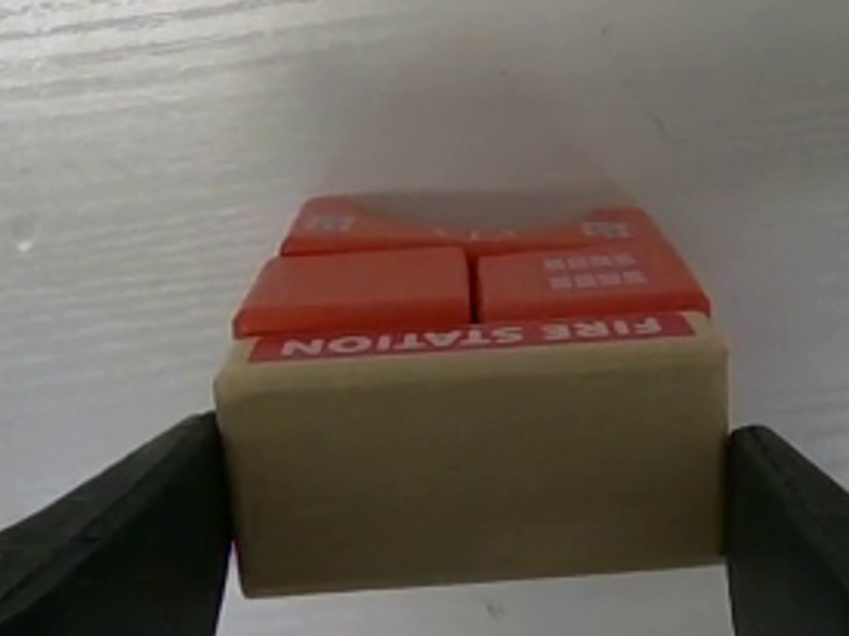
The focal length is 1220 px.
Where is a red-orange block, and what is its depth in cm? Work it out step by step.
Location: (390, 288)
Edges: (249, 297), (471, 285)
Span in the image = sqrt((471 - 249)**2 + (297 - 285)**2) = 222 px
Physical span ~ 2.9 cm
Distance from the camera = focal length * physical span / span in the image = 1220 * 2.9 / 222 = 15.9 cm
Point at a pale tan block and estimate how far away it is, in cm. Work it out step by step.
Location: (535, 446)
Edges: (230, 469), (723, 437)
Span in the image = sqrt((723 - 230)**2 + (469 - 437)**2) = 494 px
Physical span ~ 5.7 cm
Distance from the camera = focal length * physical span / span in the image = 1220 * 5.7 / 494 = 14.1 cm
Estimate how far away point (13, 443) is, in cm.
21.6
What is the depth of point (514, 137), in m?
0.205
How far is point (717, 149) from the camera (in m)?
0.207
